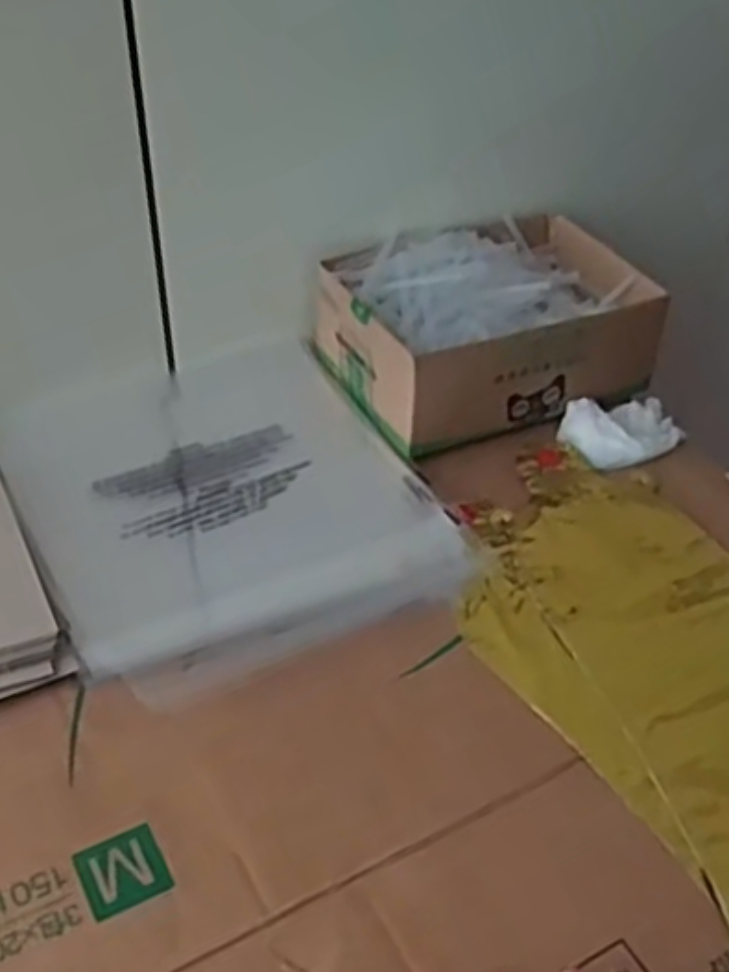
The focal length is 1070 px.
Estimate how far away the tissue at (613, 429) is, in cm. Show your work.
Endpoints: (557, 439), (684, 434)
Actual size ≈ 7.6 cm
Size in the image = √((684 − 557)² + (439 − 434)²) = 127 px
Distance from the camera = focal length × actual size ÷ size in the image = 1070 × 7.6 ÷ 127 = 64.0 cm
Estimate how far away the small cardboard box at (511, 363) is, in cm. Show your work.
Endpoints: (335, 379), (662, 286)
Actual size ≈ 20.9 cm
Size in the image = √((662 − 335)² + (379 − 286)²) = 340 px
Distance from the camera = focal length × actual size ÷ size in the image = 1070 × 20.9 ÷ 340 = 65.8 cm
